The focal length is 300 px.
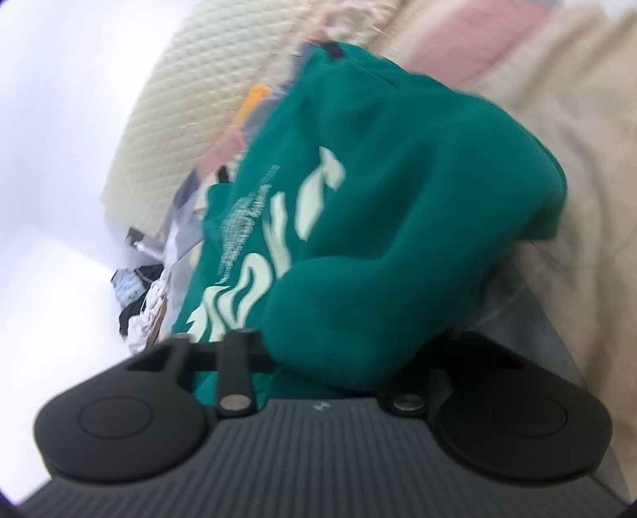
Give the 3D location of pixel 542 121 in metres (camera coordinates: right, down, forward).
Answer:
(0.148, -0.085, 0.146)

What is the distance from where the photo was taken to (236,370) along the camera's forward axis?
7.1 cm

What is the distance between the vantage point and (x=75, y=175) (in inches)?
41.42

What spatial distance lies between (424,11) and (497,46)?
0.279 metres

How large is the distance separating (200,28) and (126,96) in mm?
451

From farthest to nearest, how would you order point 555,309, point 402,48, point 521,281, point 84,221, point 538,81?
point 84,221
point 402,48
point 538,81
point 521,281
point 555,309

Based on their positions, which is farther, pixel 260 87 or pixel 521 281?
pixel 260 87

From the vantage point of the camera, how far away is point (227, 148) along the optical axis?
28.53 inches

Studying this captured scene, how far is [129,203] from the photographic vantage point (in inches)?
43.70

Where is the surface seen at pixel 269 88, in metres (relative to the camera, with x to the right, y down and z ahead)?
(-0.184, -0.538, 0.887)

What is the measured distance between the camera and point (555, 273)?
0.378 ft

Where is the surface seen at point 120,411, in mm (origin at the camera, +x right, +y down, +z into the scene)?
(-43, 35, 44)

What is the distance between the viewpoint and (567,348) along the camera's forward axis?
0.097 m

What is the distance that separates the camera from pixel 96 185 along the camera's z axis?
1.115 m

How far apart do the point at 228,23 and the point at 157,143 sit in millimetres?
532

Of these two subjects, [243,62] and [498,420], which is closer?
[498,420]

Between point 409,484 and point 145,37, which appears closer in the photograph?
point 409,484

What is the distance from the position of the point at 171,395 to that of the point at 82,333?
5.202 ft

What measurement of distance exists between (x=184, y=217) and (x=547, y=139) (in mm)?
918

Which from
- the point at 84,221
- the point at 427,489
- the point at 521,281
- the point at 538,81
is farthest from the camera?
the point at 84,221

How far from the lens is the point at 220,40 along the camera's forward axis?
780 mm

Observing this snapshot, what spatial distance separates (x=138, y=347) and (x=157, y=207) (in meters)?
0.659

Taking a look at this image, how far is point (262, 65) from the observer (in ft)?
2.818
